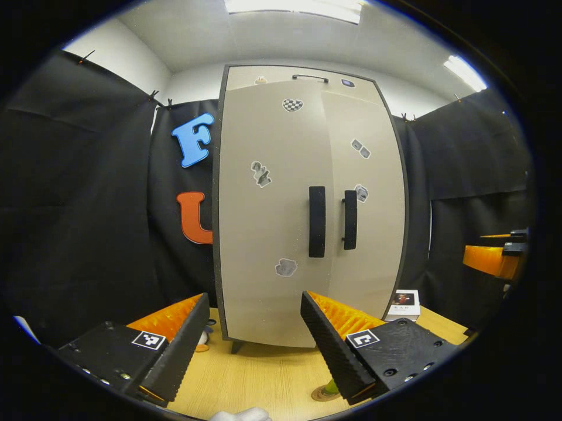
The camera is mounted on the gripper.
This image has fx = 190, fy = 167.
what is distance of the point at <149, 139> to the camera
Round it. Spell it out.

Thirty-one inches.

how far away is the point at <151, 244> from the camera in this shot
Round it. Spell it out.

Thirty-two inches.

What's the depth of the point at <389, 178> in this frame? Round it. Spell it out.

Sixteen inches.

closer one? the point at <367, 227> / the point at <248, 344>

The point at <367, 227>.

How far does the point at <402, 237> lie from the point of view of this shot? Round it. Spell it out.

Seventeen inches.

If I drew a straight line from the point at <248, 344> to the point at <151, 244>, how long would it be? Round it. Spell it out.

Thirty inches.

